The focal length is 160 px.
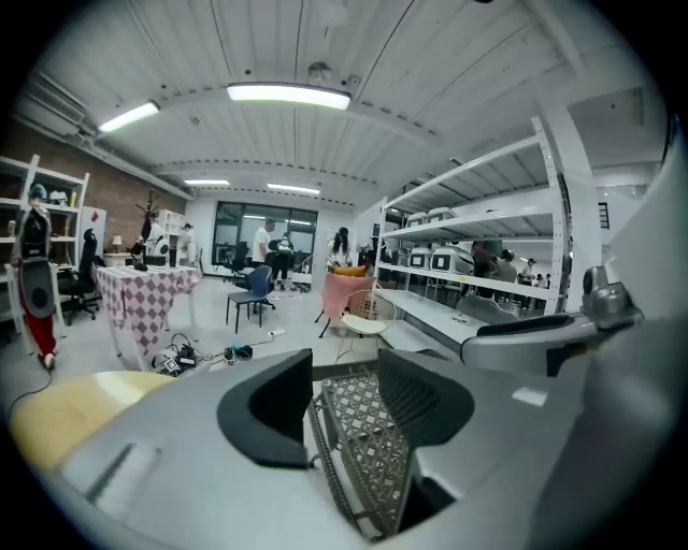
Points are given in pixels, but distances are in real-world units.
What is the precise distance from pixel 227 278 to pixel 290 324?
366.5 centimetres

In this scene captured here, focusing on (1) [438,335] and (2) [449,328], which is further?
(1) [438,335]

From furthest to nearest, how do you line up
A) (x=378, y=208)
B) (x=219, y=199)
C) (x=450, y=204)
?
(x=378, y=208) → (x=219, y=199) → (x=450, y=204)

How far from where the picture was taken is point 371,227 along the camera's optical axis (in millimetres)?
5606

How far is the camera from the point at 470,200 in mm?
1423

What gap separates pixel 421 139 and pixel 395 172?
1299mm

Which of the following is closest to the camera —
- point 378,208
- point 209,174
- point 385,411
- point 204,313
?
point 385,411

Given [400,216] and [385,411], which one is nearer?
[385,411]

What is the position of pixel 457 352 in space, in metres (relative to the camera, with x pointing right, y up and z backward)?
(1.274, -0.915, -1.448)

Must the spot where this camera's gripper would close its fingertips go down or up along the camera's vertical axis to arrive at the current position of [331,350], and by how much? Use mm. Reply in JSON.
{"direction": "down", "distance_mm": 856}

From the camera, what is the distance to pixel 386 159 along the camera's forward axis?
2.513m

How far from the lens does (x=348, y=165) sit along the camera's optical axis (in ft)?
9.568

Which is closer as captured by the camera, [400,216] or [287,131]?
[287,131]

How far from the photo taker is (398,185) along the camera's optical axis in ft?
11.195

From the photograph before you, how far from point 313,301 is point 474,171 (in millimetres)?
3522

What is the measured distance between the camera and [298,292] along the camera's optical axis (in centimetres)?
418.8

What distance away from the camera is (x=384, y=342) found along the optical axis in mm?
1978

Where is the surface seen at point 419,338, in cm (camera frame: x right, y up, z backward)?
(97.7, -86.5, -182.9)

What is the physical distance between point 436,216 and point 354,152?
1952 mm

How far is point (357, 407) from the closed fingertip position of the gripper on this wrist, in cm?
41.7

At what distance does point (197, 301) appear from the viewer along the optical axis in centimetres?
234.8

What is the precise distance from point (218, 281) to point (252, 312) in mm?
2565

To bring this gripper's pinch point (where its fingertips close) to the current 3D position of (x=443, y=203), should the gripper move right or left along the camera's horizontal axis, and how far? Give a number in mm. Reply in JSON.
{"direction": "right", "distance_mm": 1224}

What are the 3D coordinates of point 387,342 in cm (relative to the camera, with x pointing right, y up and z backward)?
(53.7, -85.2, -178.2)

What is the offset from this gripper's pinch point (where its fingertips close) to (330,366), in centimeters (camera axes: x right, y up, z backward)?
(-5.0, -29.2, -41.5)

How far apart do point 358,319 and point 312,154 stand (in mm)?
2940

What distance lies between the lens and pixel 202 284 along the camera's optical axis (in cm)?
343.4
